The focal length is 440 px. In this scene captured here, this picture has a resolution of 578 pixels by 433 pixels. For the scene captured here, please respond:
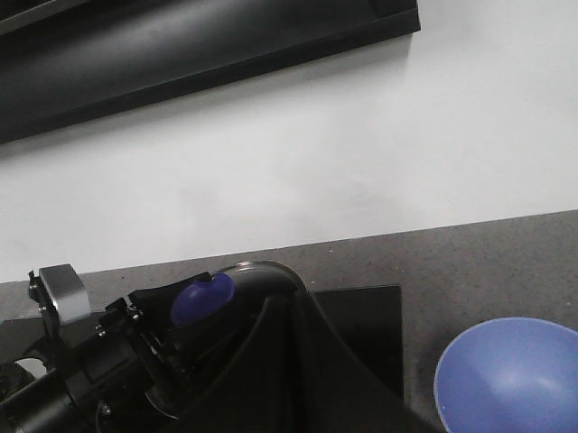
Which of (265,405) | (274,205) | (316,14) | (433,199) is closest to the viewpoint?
(265,405)

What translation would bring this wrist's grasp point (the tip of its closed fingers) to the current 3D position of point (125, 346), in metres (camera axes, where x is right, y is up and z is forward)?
(-0.127, -0.074, 0.221)

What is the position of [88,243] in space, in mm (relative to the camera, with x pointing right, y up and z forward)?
(-356, -63, 774)

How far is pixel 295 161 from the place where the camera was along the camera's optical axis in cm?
59.2

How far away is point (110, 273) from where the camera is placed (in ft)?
2.65

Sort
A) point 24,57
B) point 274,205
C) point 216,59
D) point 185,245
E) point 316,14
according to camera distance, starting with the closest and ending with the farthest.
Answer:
point 316,14 < point 216,59 < point 24,57 < point 274,205 < point 185,245

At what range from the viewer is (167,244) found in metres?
0.75

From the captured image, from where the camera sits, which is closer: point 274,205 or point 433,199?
point 433,199

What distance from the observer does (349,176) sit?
23.41 inches

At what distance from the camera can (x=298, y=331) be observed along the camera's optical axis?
9.3 cm

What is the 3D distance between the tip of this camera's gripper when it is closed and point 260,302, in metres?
0.32

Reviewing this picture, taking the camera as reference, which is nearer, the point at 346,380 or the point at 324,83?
the point at 346,380

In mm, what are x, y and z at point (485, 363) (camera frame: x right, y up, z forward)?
(180, -146, 417)

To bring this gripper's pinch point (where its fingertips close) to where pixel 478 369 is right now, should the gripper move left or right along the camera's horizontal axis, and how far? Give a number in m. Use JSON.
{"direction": "right", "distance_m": 0.171}

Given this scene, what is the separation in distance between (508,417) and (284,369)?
15.96 inches

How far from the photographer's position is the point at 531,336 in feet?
1.33

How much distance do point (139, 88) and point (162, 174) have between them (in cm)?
17.9

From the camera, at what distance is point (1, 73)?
0.51 metres

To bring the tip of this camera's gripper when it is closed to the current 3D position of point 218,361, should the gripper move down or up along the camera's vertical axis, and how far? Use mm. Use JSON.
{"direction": "down", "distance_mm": 96}

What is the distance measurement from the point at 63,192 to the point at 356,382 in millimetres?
731

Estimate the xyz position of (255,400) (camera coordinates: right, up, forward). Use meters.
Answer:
(-0.006, -0.030, 0.068)

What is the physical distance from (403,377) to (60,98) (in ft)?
1.63

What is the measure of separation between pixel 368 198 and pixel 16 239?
632mm

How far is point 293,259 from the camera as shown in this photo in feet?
2.23

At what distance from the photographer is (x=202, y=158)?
0.61m

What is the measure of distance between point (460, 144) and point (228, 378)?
1.704 feet

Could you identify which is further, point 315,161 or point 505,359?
point 315,161
